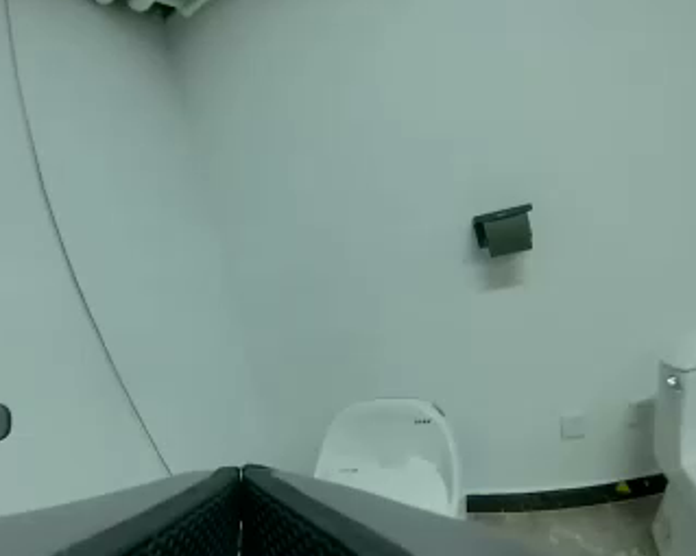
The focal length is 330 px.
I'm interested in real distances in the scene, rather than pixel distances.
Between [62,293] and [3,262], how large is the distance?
196mm

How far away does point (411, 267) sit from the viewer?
3.985 feet

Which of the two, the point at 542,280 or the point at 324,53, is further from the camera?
the point at 324,53

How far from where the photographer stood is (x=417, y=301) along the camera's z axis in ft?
3.99

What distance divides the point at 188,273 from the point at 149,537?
132.0 centimetres

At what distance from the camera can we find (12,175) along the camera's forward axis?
614mm

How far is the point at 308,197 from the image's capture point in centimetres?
130.9

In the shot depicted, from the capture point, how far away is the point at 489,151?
1103mm

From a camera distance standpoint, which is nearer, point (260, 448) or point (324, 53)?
point (324, 53)

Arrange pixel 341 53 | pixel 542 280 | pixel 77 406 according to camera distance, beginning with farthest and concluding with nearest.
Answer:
pixel 341 53 > pixel 542 280 > pixel 77 406

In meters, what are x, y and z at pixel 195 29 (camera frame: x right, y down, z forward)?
(-0.718, -1.366, 1.406)

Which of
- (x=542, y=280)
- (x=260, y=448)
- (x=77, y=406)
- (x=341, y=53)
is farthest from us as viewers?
(x=260, y=448)

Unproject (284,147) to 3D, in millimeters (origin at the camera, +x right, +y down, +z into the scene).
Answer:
(-243, -552, 1322)

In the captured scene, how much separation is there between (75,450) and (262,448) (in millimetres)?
903

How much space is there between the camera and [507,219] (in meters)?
1.02

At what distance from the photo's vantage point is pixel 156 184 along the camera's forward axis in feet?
3.79

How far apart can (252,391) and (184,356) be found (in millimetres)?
429

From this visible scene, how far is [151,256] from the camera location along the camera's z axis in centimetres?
106.3

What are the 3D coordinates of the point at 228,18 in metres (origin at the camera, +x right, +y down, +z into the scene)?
(-0.506, -1.321, 1.344)

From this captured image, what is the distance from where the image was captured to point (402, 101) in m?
1.17

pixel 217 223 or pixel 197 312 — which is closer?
pixel 197 312

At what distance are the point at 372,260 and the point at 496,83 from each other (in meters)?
0.76

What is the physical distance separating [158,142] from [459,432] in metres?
1.69
